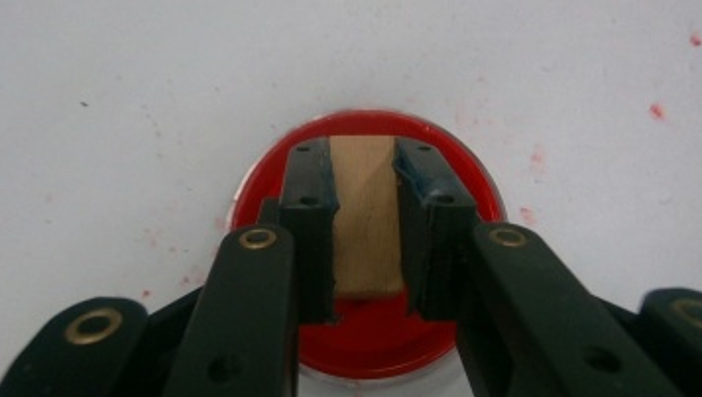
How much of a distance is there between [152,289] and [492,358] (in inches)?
4.16

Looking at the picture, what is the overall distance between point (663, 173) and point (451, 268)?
0.301ft

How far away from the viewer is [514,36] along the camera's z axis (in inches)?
5.85

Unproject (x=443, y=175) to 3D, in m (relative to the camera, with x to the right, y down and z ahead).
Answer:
(0.020, -0.005, 0.092)

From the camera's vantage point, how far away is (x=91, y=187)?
145mm

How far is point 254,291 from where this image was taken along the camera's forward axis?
64 mm

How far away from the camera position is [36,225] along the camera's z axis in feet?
0.47

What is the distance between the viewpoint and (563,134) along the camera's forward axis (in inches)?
5.43

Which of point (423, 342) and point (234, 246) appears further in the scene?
point (423, 342)

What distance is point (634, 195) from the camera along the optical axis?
0.13m

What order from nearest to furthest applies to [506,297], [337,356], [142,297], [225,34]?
1. [506,297]
2. [337,356]
3. [142,297]
4. [225,34]

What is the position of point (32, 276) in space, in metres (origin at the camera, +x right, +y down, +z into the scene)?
(-0.106, 0.026, 0.137)

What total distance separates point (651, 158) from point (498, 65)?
55 millimetres

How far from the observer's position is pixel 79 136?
0.15m

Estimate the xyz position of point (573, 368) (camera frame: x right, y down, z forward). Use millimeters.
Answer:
(27, 20, 52)

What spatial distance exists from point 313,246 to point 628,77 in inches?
4.88

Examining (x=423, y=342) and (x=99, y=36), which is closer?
(x=423, y=342)

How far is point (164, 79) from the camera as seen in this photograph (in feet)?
0.51

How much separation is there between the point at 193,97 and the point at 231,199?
0.137 ft

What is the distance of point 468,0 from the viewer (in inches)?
6.04

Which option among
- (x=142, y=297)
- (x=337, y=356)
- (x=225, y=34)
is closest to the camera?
(x=337, y=356)

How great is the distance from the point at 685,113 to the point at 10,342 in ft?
0.74

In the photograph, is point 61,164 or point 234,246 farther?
point 61,164
